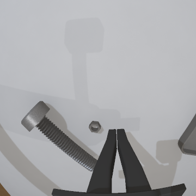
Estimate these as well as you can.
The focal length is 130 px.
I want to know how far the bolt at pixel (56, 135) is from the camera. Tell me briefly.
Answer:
Depth: 15 cm.
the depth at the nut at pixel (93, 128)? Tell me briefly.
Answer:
The depth is 16 cm.
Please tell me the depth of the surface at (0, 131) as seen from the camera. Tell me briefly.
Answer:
Approximately 19 cm.
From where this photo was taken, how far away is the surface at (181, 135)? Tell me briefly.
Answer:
I'd say 16 cm.
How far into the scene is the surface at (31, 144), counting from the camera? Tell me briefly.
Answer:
Close to 19 cm.
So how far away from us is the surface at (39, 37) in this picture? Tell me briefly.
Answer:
The depth is 13 cm.
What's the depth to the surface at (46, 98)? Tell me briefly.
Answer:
Roughly 16 cm.
